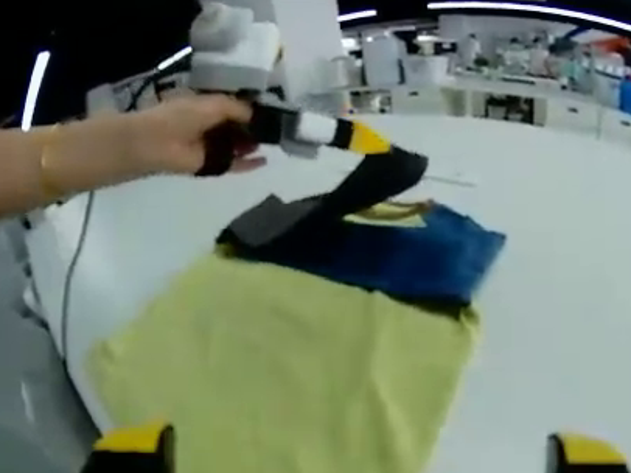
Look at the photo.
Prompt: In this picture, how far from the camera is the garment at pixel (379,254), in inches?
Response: 14.1 inches

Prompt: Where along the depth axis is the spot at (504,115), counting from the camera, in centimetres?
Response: 367.6 centimetres

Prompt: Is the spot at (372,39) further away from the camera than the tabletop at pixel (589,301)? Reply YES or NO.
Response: YES

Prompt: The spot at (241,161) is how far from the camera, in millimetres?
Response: 276 millimetres

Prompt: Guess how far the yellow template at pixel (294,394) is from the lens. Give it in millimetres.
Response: 225 millimetres

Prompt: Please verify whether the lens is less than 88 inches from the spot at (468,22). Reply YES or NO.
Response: NO

